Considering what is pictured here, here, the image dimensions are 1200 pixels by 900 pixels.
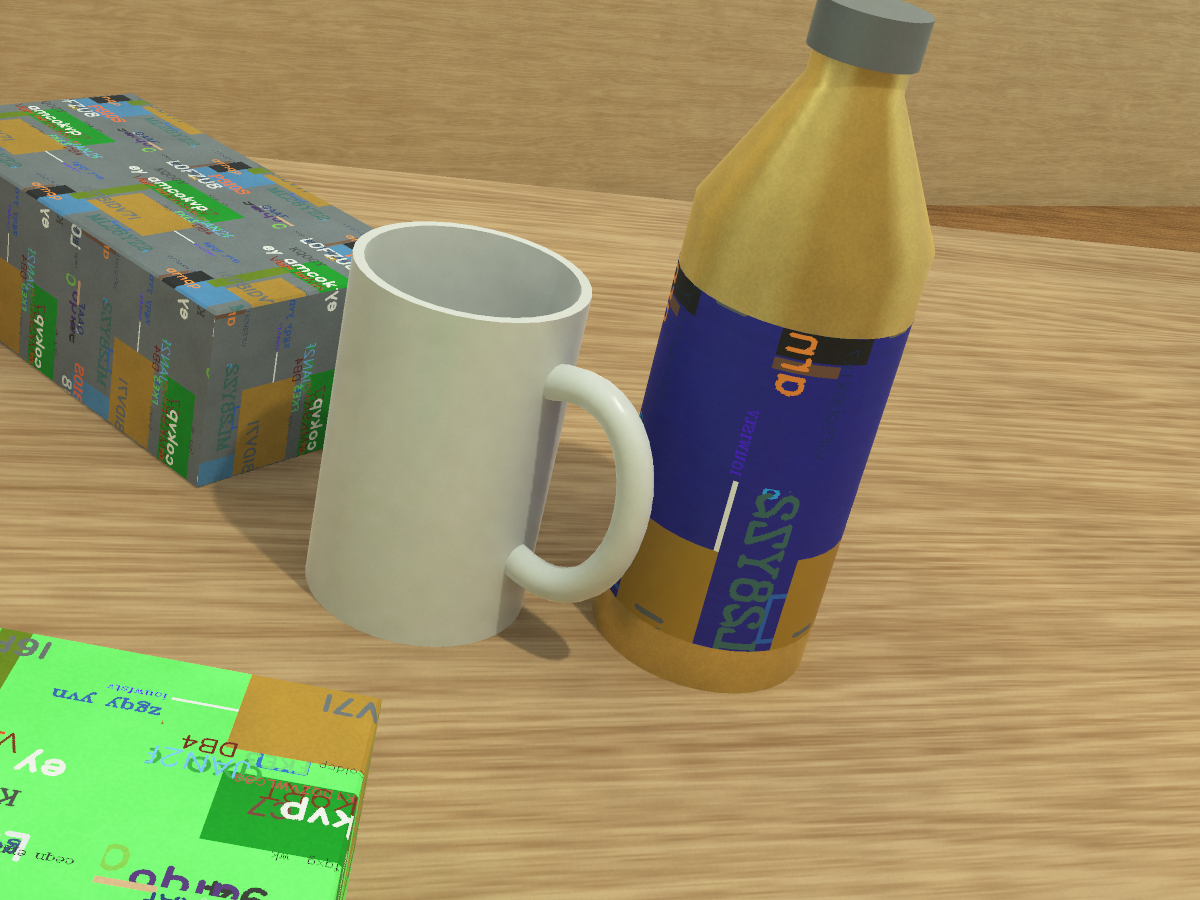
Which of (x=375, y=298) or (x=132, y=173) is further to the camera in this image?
(x=132, y=173)

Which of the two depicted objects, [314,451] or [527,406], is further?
[314,451]

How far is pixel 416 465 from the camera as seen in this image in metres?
0.429

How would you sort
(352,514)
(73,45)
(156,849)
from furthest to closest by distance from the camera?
(73,45) > (352,514) > (156,849)

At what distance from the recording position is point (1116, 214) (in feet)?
13.437

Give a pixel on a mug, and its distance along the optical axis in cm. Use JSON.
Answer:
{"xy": [460, 437], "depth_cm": 42.5}

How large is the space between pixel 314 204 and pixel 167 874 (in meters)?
0.341

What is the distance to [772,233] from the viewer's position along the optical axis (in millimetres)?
407

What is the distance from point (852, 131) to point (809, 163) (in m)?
0.013

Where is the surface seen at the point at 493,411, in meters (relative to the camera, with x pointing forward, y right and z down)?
(0.424, -0.028, -0.010)

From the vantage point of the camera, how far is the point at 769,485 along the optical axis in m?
0.434

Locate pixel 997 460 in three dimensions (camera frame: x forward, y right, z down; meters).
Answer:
(0.647, 0.159, 0.004)

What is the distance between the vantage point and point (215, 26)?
9.022 feet

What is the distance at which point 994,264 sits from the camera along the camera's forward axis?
2.838 ft

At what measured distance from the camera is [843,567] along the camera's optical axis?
0.546 m

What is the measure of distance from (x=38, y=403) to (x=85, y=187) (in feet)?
0.242

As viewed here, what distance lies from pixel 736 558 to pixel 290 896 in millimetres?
203

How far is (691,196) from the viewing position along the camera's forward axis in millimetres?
3452
